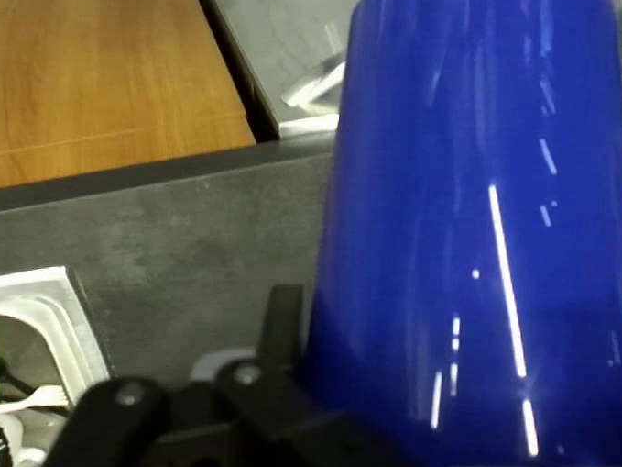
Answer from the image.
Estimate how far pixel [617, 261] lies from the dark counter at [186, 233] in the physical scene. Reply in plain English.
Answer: Approximately 46.9 cm.
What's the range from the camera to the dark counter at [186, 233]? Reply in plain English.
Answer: It's about 56.8 cm away.
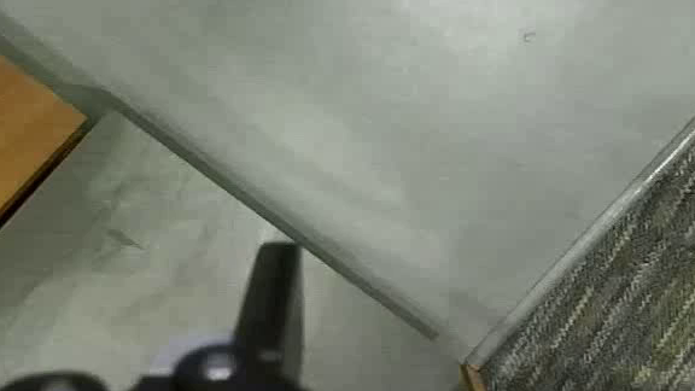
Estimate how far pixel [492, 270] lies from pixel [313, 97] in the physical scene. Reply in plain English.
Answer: Approximately 37.9 cm.
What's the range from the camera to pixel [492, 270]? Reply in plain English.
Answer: It's about 131.0 cm away.
